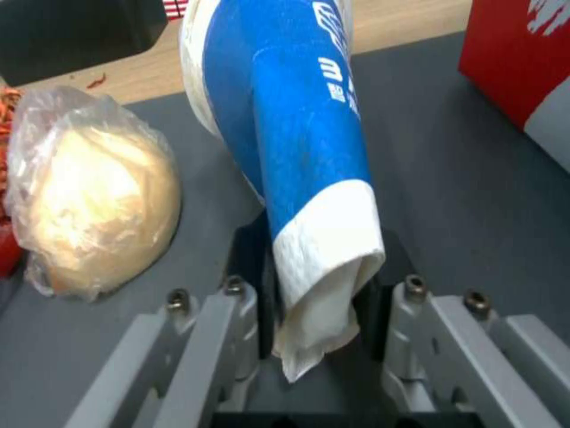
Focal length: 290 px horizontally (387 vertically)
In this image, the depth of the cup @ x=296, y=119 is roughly 0.084 m.
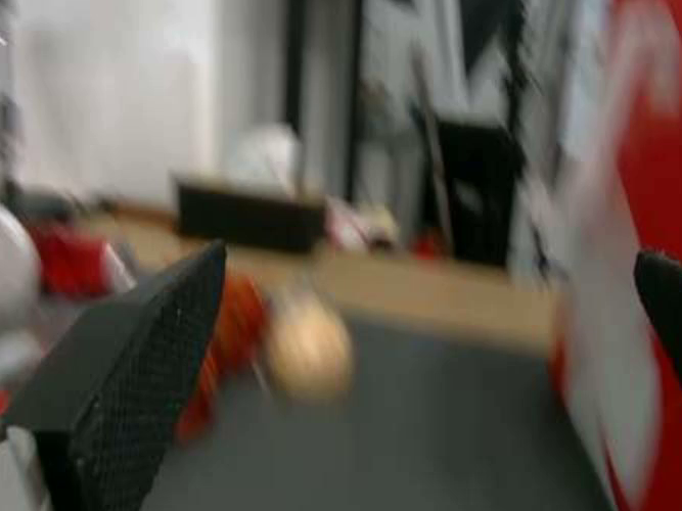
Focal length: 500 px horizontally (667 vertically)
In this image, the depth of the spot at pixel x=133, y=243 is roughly 0.798 m.
